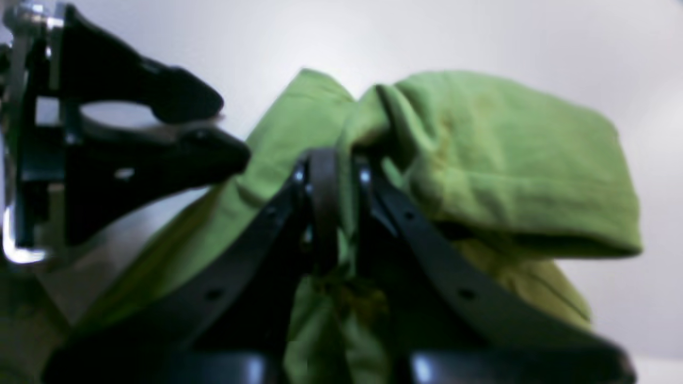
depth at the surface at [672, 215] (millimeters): 204
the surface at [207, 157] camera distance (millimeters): 156
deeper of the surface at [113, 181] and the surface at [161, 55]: surface at [161, 55]
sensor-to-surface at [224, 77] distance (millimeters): 215
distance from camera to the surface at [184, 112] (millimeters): 192
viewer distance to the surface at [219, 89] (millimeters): 212
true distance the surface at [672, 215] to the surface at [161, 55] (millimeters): 388
